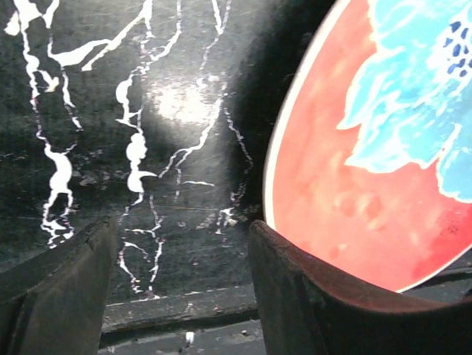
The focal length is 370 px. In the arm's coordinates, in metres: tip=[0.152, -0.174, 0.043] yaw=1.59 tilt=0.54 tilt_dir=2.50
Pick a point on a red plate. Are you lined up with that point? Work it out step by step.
Red plate: at (375, 222)
Where the gripper would land: (157, 191)
Gap right in the picture ≈ 0.135 m
Gap up in the picture ≈ -0.038 m
Picture right, in the arm's axes = (cos(yaw), sin(yaw)) = (cos(1.59), sin(1.59)) = (-0.019, 1.000)
Picture up, in the arm's axes = (-sin(yaw), cos(yaw)) = (-1.000, -0.019)
Move = gap right × picture right + gap up × picture up = 0.135 × (-0.019, 1.000) + (-0.038) × (-1.000, -0.019) = (0.035, 0.136) m
New position = tip + move = (0.152, -0.174) + (0.035, 0.136) = (0.187, -0.038) m
Length of the move = √(0.035² + 0.136²) = 0.140 m
Lined up (within 0.02 m)? 0.140 ≥ 0.02, so no
